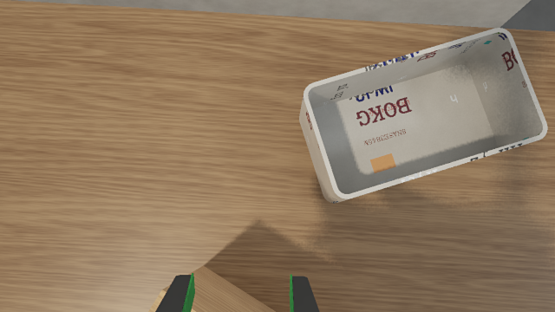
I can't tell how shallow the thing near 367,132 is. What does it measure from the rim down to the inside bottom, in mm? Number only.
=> 60
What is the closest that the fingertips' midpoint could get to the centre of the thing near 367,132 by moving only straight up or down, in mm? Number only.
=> 133
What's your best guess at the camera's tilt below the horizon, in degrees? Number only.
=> 82
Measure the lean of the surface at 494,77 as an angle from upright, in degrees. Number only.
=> 0
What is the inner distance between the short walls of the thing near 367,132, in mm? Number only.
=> 128
